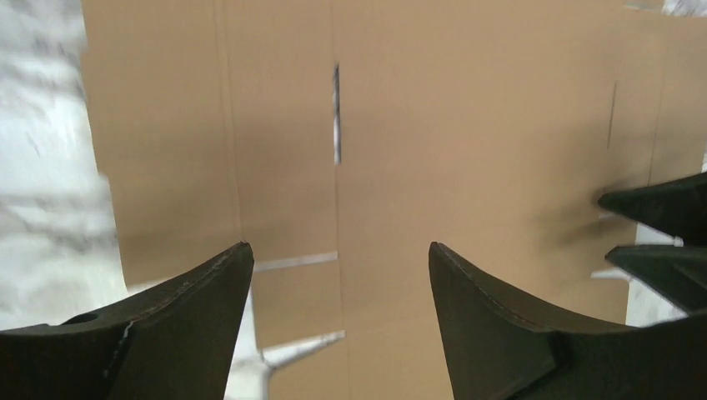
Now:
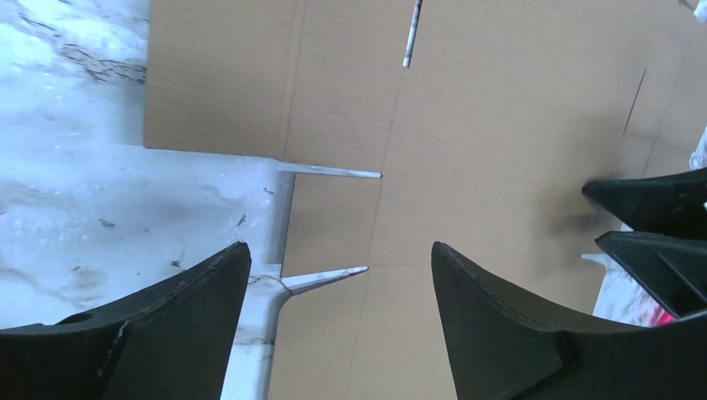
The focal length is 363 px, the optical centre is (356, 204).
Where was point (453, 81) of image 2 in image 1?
[388, 158]
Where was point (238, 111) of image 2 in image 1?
[195, 239]
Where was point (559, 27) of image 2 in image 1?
[493, 76]
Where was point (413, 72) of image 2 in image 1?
[345, 164]
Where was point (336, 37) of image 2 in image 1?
[264, 160]
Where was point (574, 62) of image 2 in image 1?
[522, 101]
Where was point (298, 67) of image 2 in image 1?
[237, 192]
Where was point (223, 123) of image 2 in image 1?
[185, 251]
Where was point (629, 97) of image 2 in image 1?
[605, 110]
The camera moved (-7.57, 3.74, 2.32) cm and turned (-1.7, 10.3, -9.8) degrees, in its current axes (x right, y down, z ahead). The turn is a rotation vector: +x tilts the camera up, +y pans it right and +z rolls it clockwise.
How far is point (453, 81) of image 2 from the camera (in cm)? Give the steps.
In image 1: (388, 158)
Lens distortion: small
Corrected for the turn = (388, 158) rotated by (1.7, -10.3, 9.8) degrees = (331, 148)
Parallax in x = 331 - 453 = -122 px
Pixels from centre = 331 - 356 = -25 px
Depth = (focal length × move right - pixels from centre × move ahead) / parallax = (363 × (-7.57) - (-25) × 2.32) / (-122) = (-2747.91 - (-58)) / (-122) = -2689.91 / (-122) = 22.0 cm
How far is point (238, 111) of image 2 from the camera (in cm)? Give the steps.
In image 1: (195, 239)
Lens distortion: small
Corrected for the turn = (195, 239) rotated by (1.7, -10.3, 9.8) degrees = (107, 195)
Parallax in x = 107 - 238 = -131 px
Pixels from centre = 107 - 356 = -249 px
Depth = (focal length × move right - pixels from centre × move ahead) / parallax = (363 × (-7.57) - (-249) × 2.32) / (-131) = (-2747.91 - (-577.68)) / (-131) = -2170.23 / (-131) = 16.6 cm
